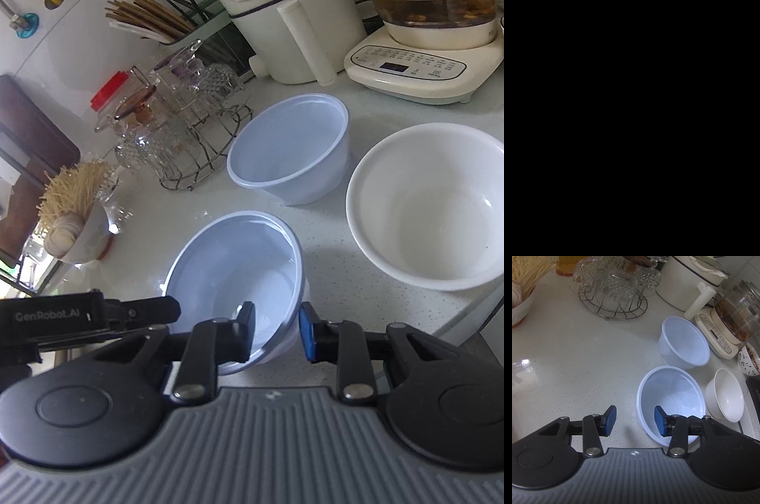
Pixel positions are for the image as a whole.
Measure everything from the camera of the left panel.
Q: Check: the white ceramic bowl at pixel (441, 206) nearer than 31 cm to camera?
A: Yes.
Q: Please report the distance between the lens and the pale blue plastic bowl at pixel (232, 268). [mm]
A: It's about 216 mm away.
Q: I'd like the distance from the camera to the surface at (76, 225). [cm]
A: It's about 35.3 cm away.
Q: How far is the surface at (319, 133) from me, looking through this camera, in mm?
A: 261 mm.
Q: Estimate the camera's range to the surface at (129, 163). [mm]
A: Depth: 355 mm.
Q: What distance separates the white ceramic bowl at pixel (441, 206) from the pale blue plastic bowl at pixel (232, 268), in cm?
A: 16.5 cm
